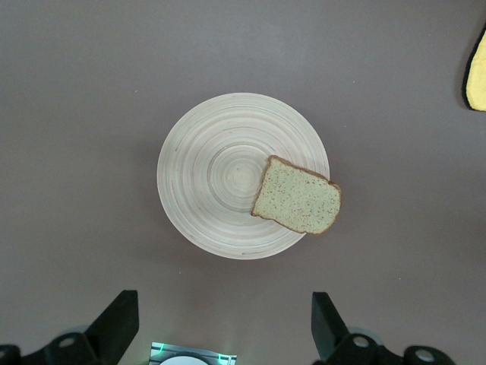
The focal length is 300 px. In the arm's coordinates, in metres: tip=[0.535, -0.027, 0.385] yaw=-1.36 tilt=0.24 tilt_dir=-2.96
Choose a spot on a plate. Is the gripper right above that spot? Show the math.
Plate: at (220, 182)
Going straight down, the gripper lands at: (240, 152)
Offset right in the picture: about -0.039 m
Offset up in the picture: about -0.056 m
Picture right, in the arm's axes = (cos(yaw), sin(yaw)) = (cos(-1.36), sin(-1.36)) = (0.209, -0.978)
Picture up, in the arm's axes = (-sin(yaw), cos(yaw)) = (0.978, 0.209)
Move = offset right * picture right + offset up * picture up = -0.039 * (0.209, -0.978) + (-0.056) * (0.978, 0.209) = (-0.063, 0.026) m
Target = tip + move = (0.535, -0.027) + (-0.063, 0.026) = (0.472, -0.001) m
Distance to move = sqrt((-0.063)^2 + 0.026^2) = 0.068 m
Lined up (within 0.02 m)? 0.068 >= 0.02, so no
